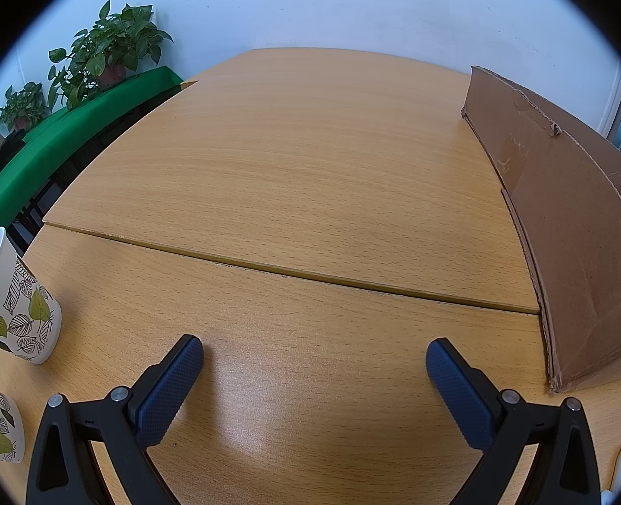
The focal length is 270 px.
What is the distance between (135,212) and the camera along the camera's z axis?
173 millimetres

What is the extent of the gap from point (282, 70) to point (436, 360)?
50.8 cm

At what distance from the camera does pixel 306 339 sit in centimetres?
11.7

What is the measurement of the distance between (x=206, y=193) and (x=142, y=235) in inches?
2.19

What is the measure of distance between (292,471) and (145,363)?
86mm

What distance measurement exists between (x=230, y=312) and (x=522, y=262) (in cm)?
18.7

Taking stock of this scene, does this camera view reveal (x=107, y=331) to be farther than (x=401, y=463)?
Yes

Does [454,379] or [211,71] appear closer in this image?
[454,379]

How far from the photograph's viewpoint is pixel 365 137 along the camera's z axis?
0.229m

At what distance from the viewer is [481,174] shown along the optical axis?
20.1cm

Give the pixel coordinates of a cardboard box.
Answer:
[579,224]

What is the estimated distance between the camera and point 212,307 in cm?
12.6

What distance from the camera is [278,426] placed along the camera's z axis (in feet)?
0.303

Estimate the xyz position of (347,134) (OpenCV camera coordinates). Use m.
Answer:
(0.035, -0.112, 0.233)

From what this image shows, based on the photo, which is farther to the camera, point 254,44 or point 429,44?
point 254,44

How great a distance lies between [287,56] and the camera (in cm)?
51.1

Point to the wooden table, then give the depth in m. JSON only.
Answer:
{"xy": [312, 168], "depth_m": 0.196}

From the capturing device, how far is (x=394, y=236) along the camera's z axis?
0.154 metres

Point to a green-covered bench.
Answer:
(53, 142)

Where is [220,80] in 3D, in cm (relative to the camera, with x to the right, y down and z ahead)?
(-16.1, -30.8, 38.5)
